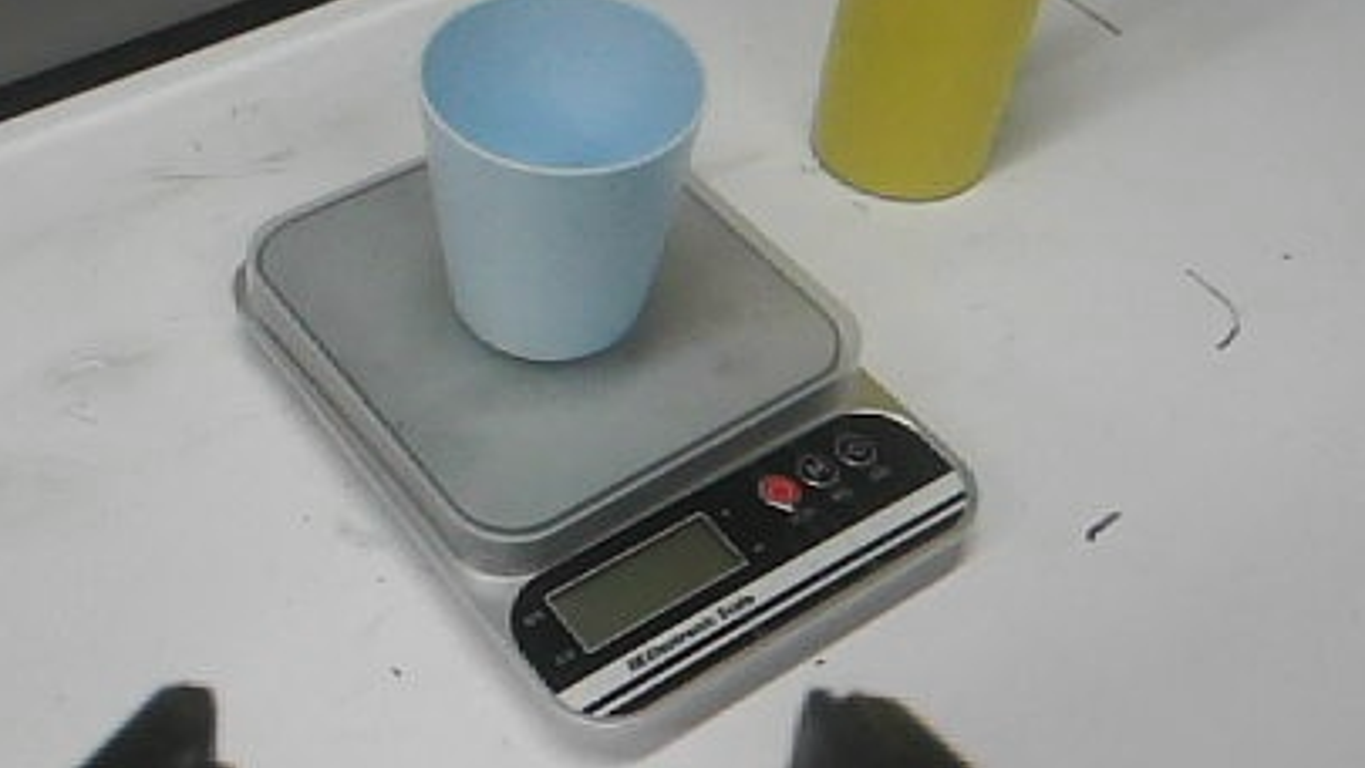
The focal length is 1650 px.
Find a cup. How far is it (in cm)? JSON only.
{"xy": [564, 96], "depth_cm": 46.3}
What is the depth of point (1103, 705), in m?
0.449
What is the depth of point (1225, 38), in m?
0.652
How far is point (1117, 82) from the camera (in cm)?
63.1
